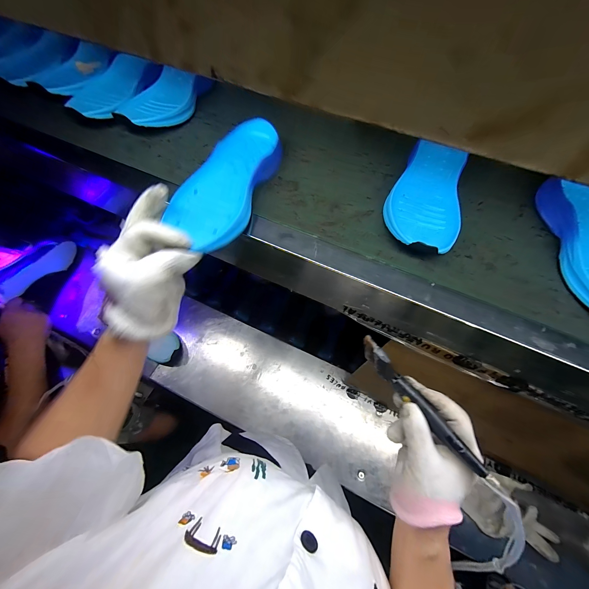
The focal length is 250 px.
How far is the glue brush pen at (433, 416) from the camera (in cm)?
24.9
